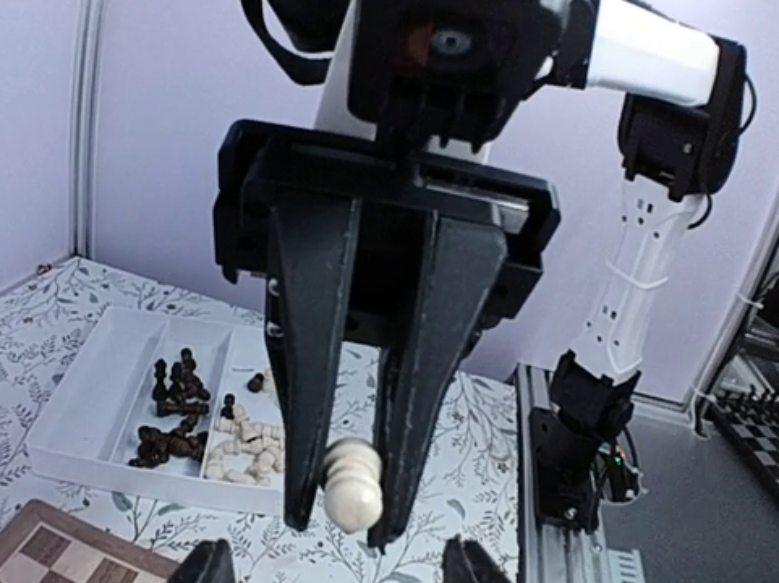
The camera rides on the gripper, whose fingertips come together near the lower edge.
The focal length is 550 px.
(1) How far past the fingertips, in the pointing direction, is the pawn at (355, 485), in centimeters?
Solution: 1.9 cm.
